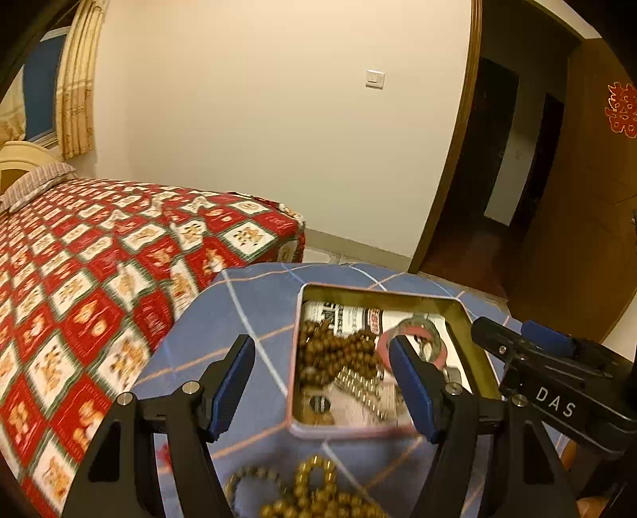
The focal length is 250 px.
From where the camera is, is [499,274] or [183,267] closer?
[183,267]

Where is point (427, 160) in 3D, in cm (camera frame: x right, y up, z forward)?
(55.1, 59.0, 108.5)

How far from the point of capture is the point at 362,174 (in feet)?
4.028

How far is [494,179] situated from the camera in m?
2.235

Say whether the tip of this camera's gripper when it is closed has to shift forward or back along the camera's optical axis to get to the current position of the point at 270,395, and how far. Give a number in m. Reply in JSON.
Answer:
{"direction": "forward", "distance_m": 0.069}

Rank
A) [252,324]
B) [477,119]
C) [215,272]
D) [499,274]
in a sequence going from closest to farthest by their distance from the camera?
[252,324] → [215,272] → [499,274] → [477,119]

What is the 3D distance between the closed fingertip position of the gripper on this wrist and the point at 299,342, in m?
0.081

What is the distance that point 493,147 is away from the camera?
6.655 ft

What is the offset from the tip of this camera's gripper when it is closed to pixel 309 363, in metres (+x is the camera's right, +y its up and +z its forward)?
(-0.010, -0.040, 0.065)

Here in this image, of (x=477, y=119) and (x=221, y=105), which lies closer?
(x=221, y=105)

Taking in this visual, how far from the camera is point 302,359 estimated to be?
0.202 metres

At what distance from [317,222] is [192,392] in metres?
1.445

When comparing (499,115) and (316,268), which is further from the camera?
(499,115)

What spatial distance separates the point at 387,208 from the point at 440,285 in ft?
3.408

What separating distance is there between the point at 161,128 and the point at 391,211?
1749 millimetres

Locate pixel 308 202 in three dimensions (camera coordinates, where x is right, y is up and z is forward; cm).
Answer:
(-7.4, 42.7, 140.5)

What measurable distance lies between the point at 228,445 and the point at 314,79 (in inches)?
55.98

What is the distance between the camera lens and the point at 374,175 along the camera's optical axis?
1216 mm

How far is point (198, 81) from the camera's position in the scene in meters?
1.069

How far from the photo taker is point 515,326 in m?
0.295

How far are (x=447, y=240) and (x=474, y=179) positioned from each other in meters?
1.096

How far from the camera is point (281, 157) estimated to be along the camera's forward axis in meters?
1.277

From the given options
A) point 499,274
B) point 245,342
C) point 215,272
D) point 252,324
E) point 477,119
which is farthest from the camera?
point 477,119

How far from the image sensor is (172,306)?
0.862ft

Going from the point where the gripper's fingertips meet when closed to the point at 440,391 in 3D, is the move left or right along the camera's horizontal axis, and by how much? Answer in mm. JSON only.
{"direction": "right", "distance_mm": 43}

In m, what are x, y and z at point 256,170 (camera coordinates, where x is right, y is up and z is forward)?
(-0.392, 0.631, 1.356)

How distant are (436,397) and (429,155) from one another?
129.8 centimetres
